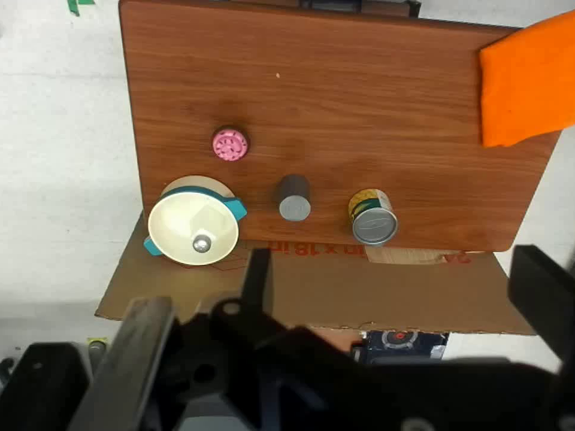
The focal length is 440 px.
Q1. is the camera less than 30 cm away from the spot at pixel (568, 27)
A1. no

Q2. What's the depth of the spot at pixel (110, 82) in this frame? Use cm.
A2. 139.3

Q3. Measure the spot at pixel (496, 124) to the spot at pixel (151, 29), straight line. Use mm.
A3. 469

